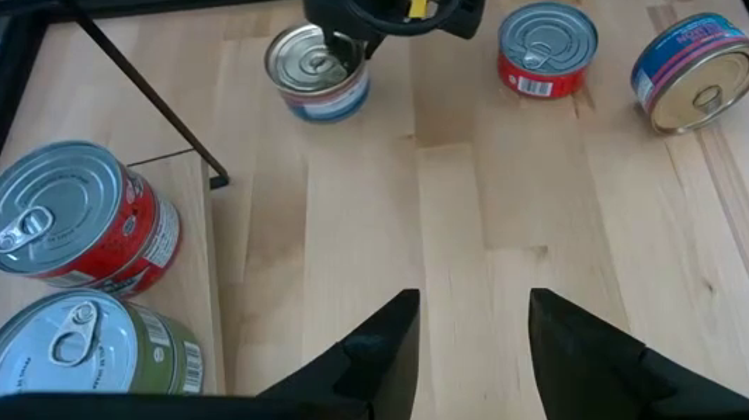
What lateral direction should the gripper take to retreat from the red can at x=79, y=233? right
Could you check whether the green can at x=86, y=344 is right or left of the gripper in this image? left
Picture-wise, is the green can at x=86, y=344 up or down from the red can at x=79, y=233? down
Does forward motion of 0.04 m put the gripper's fingertips on the near side of the point level with the green can at x=86, y=344? Return a boolean. true
